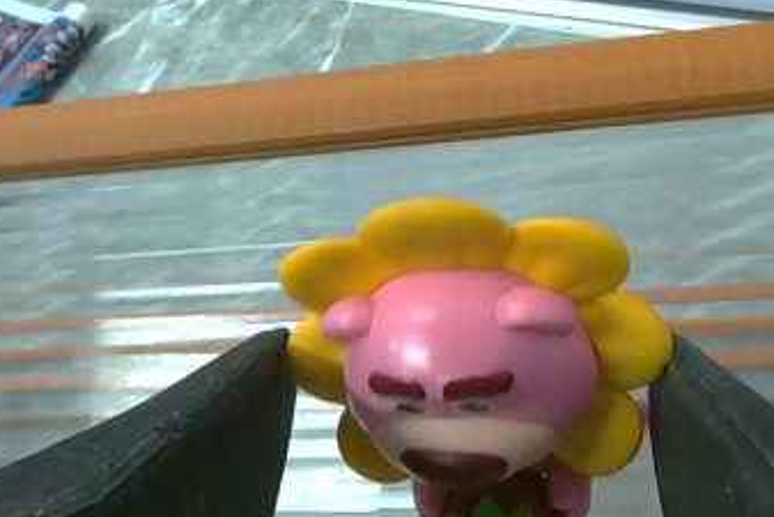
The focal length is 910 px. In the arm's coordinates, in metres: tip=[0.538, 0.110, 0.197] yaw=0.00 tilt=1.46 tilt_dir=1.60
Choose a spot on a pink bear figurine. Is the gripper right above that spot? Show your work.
Pink bear figurine: at (476, 387)
Where the gripper would land: (465, 353)
Error right in the image ≈ 0.008 m
Error up in the image ≈ -0.017 m
Image right, in the arm's axes = (cos(yaw), sin(yaw)) = (cos(0.00), sin(0.00)) = (1.000, 0.000)
Image up, in the arm's axes = (-sin(yaw), cos(yaw)) = (0.000, 1.000)
Move = error right × image right + error up × image up = 0.008 × (1.000, 0.000) + (-0.017) × (0.000, 1.000) = (0.008, -0.017) m
New position = tip + move = (0.538, 0.110) + (0.008, -0.017) = (0.546, 0.093) m
Distance to move = √(0.008² + (-0.017)²) = 0.019 m
Lined up (within 0.02 m)? 0.019 < 0.02, so yes
